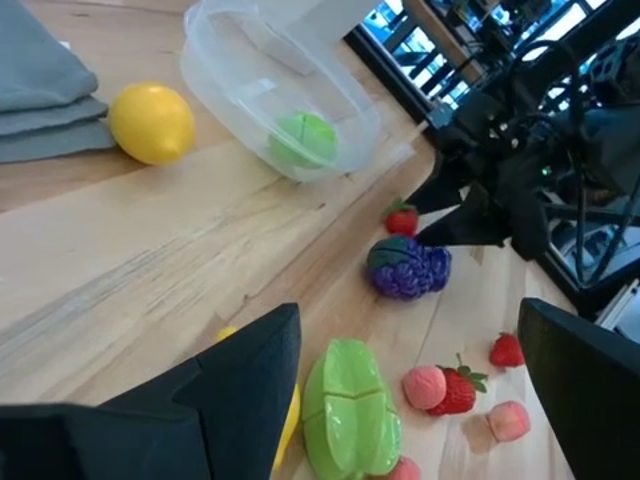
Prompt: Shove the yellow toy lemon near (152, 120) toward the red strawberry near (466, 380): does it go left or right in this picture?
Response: Right.

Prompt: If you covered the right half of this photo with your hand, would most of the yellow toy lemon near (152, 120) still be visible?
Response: Yes.

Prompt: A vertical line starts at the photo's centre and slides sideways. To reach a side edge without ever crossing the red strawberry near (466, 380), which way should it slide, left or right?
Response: Left.

